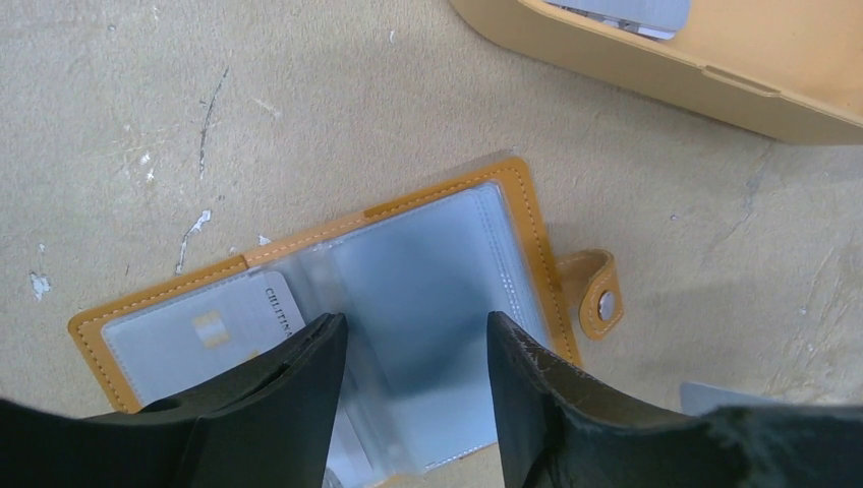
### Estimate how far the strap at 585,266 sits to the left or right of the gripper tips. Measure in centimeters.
right: 6.4 centimeters

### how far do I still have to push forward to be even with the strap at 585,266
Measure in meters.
roughly 0.026 meters

